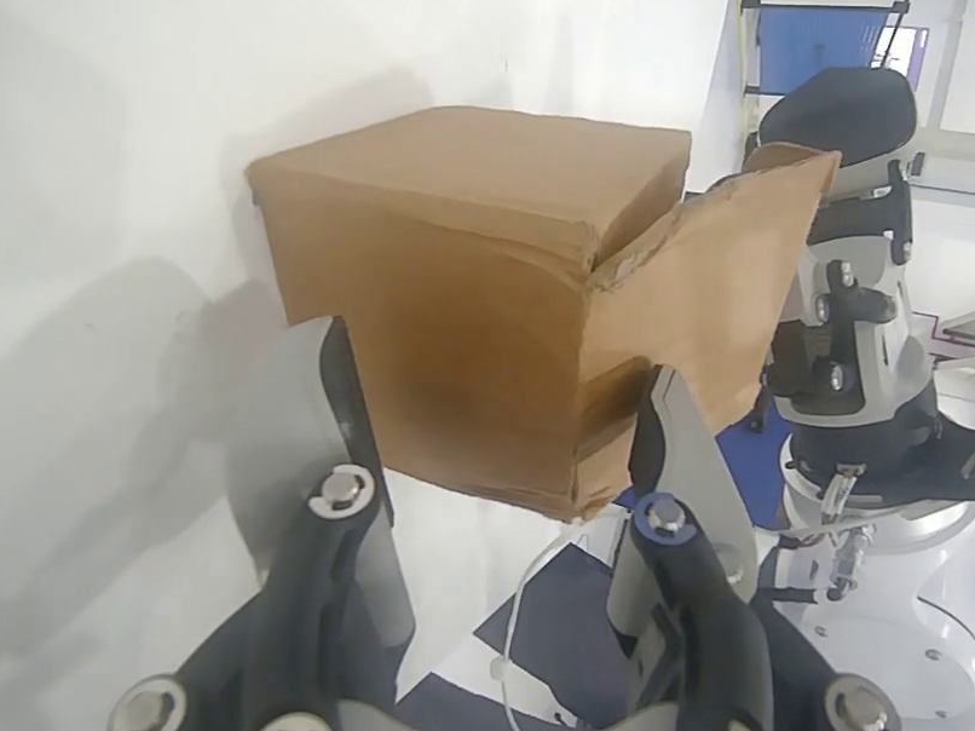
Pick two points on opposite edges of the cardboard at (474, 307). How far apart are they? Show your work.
Physical span ≈ 13.1 cm
Opposite edges: (278, 283), (768, 343)
Span in the image = √((768 − 278)² + (343 − 283)²) = 494 px
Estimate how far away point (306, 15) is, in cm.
13.1
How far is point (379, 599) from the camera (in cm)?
9.3
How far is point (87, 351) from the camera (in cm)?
10.4
